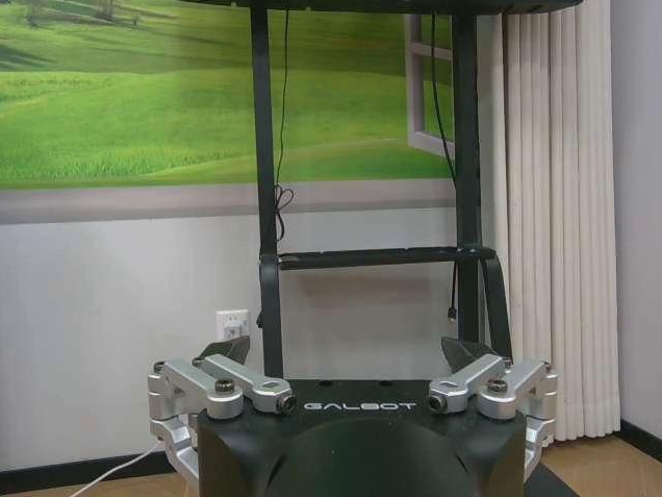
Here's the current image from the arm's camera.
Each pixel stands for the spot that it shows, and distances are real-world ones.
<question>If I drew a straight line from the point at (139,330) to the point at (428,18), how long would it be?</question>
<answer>116.1 cm</answer>
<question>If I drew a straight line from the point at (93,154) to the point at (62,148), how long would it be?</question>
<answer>7.1 cm</answer>
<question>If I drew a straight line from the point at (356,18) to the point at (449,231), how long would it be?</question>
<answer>64.6 cm</answer>
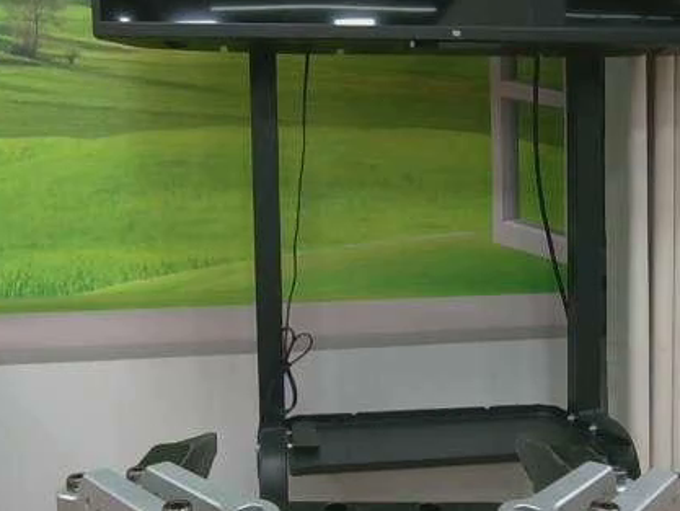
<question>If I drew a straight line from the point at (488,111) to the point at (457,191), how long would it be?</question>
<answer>15.2 cm</answer>
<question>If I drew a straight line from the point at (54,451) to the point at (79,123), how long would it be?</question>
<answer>54.5 cm</answer>
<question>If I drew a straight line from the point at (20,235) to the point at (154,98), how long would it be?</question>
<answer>31.2 cm</answer>
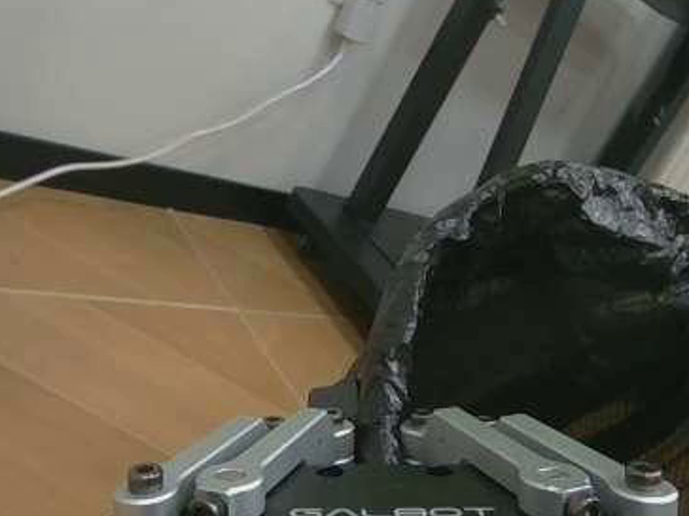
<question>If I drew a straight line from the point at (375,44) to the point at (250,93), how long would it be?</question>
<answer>20.2 cm</answer>
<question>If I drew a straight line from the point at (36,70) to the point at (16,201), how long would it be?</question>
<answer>15.2 cm</answer>
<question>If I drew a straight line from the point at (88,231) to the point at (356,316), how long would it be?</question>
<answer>37.3 cm</answer>
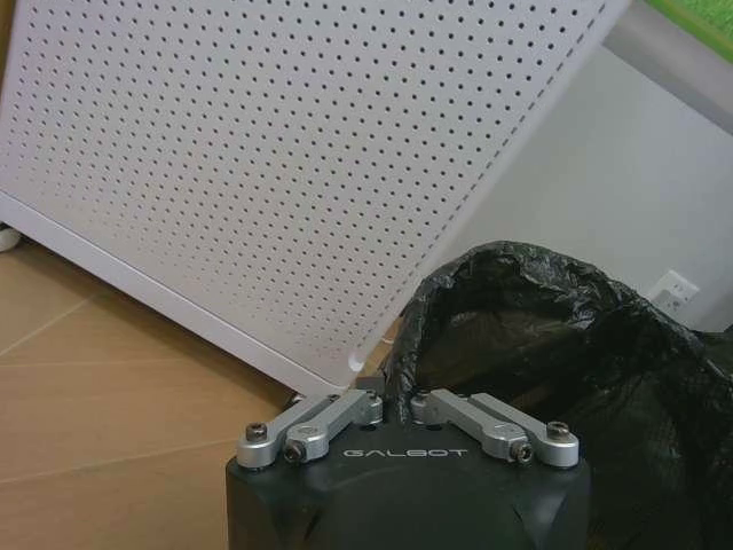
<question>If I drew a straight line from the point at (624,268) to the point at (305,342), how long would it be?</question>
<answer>74.3 cm</answer>
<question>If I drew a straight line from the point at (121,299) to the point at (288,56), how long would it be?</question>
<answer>45.2 cm</answer>
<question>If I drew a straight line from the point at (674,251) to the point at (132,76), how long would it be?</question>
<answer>101.8 cm</answer>
